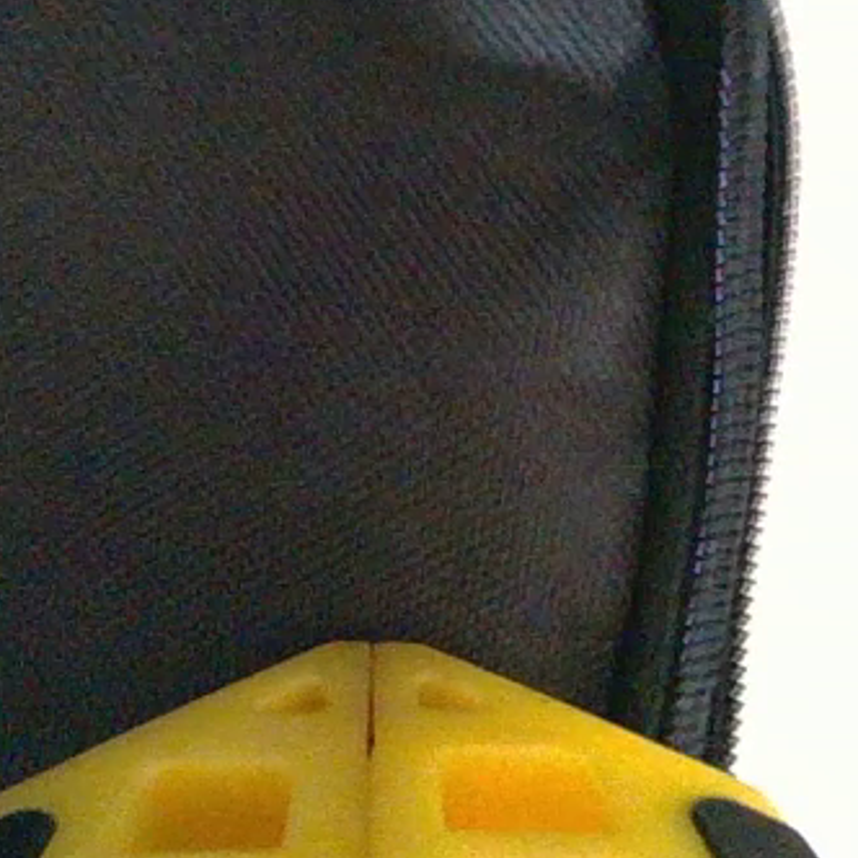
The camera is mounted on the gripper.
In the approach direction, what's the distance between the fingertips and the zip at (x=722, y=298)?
0.021 meters

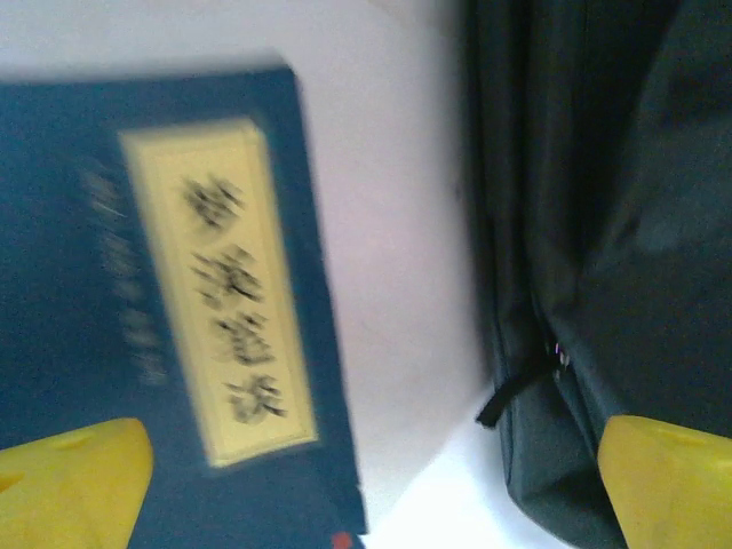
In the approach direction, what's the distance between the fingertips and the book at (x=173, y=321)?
0.031 meters

